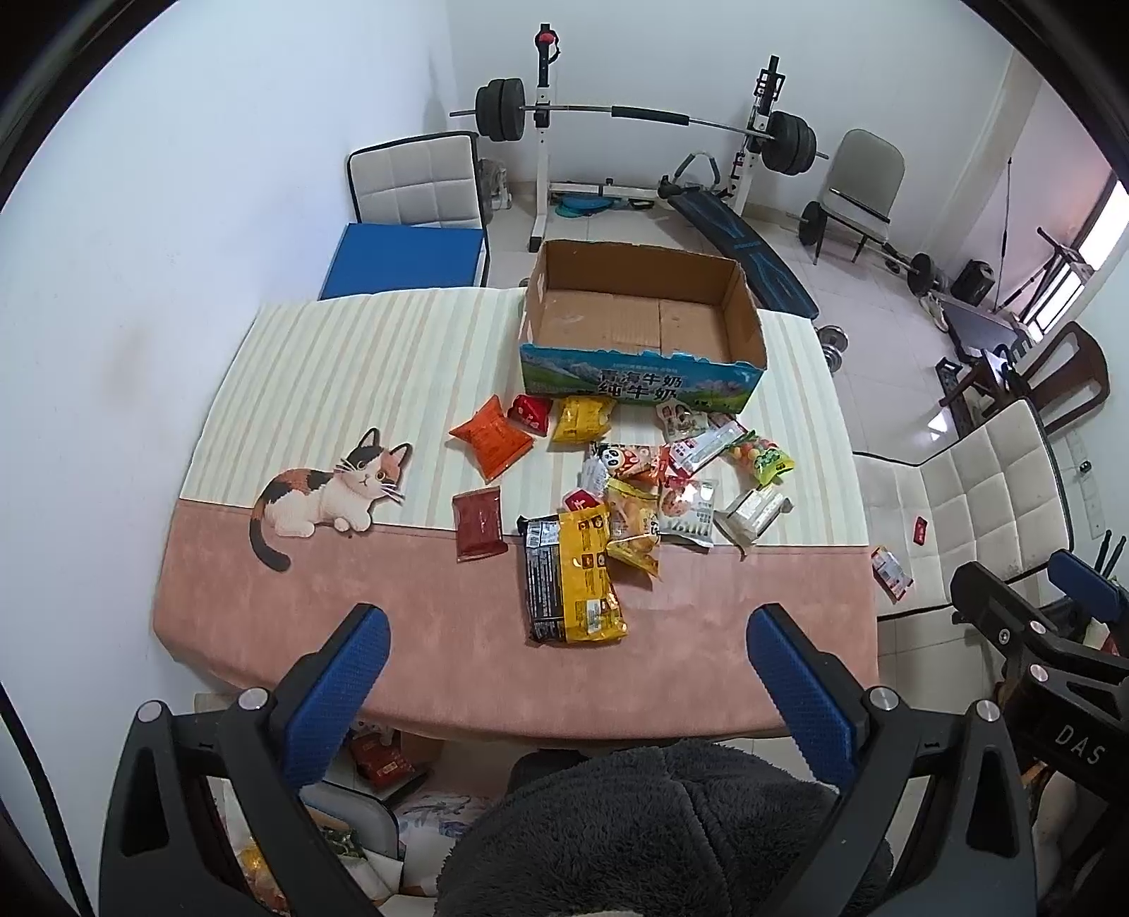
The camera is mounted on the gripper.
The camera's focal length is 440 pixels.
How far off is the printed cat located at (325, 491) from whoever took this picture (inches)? 22.3 inches
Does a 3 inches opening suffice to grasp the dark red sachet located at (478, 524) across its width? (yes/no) Yes
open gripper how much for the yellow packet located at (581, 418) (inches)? 3.0 inches
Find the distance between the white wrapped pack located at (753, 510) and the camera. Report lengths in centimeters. 56.8 centimeters
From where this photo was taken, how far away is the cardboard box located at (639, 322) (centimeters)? 70.0 centimeters
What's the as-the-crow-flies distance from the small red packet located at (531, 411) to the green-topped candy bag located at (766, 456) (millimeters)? 349 millimeters
